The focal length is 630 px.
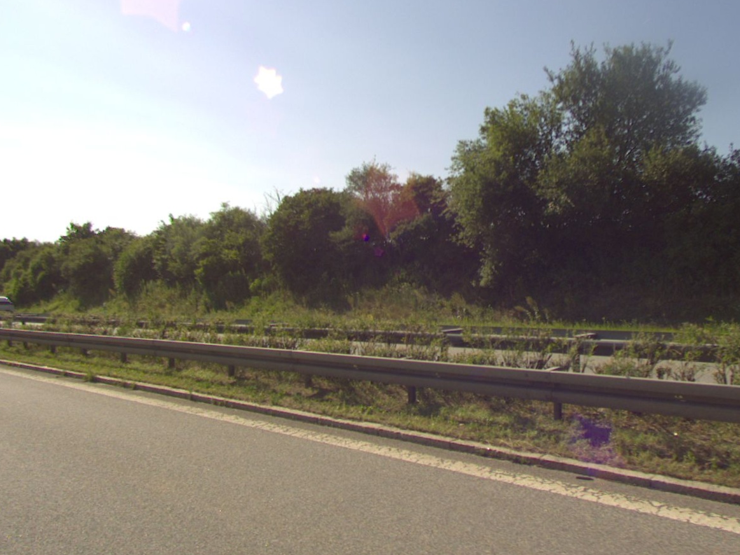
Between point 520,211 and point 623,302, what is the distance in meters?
7.47

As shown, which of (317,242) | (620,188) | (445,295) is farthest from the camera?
(317,242)

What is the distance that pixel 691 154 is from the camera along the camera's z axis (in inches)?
854

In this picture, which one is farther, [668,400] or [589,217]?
[589,217]

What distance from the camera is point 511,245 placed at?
1029 inches

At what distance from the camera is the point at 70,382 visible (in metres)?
12.5

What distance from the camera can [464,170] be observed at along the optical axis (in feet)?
90.1

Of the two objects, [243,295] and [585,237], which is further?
[243,295]

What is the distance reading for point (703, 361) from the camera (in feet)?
20.3

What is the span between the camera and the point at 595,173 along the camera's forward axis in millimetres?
22249

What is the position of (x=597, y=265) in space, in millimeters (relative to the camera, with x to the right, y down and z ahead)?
(9415, -496, 25717)

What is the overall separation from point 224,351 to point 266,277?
32.7 meters

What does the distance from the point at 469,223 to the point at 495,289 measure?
3.08 meters

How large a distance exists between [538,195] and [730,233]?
6.72 meters

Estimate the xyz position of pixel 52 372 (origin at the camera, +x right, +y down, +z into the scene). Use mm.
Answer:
(-6468, 1901, 13434)

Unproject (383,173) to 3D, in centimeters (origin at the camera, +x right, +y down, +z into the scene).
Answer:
(77, -550, 3482)

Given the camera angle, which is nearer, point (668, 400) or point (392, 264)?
point (668, 400)

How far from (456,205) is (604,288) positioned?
7.63 meters

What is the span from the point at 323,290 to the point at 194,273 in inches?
467

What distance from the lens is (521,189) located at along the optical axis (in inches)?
1014

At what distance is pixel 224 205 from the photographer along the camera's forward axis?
4878 cm

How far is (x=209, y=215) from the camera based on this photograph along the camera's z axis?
4943 centimetres

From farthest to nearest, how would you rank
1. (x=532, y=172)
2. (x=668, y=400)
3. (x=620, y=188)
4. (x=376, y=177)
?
(x=376, y=177), (x=532, y=172), (x=620, y=188), (x=668, y=400)
